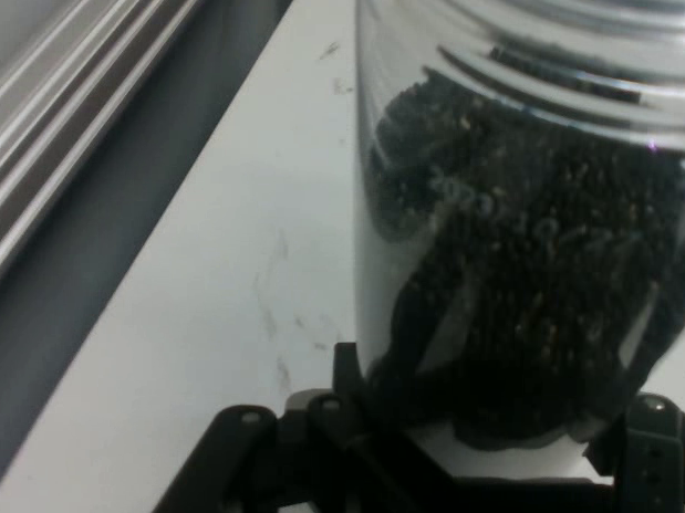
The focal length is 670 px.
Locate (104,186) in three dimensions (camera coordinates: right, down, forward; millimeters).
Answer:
(-184, -55, 523)

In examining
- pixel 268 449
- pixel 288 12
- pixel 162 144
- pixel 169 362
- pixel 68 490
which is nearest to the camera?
pixel 268 449

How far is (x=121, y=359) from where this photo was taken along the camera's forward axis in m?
0.291

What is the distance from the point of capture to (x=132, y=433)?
270mm

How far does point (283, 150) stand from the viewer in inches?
14.38

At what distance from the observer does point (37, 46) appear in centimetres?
47.8

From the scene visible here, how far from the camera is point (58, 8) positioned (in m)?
0.501

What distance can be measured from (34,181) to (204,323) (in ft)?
0.725

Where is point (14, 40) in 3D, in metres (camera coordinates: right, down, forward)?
(-0.229, -0.152, 0.473)

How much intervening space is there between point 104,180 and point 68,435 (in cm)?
29.4

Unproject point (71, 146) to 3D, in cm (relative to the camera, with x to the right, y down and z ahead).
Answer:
(-19.3, -7.9, 48.2)

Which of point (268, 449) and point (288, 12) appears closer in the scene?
point (268, 449)

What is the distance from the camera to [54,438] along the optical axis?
270 mm

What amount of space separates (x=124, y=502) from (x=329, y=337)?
0.336ft

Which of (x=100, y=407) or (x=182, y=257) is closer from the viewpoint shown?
(x=100, y=407)

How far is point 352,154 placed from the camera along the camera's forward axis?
36.2 cm

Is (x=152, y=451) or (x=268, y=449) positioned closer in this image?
(x=268, y=449)

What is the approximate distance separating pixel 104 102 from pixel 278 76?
0.585 feet

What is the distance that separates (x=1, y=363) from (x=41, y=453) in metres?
0.188

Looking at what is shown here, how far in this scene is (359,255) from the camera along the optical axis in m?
0.304

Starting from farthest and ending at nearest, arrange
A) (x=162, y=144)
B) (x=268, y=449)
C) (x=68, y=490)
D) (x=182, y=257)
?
(x=162, y=144) → (x=182, y=257) → (x=68, y=490) → (x=268, y=449)

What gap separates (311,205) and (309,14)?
0.164 m

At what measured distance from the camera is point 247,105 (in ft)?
1.274
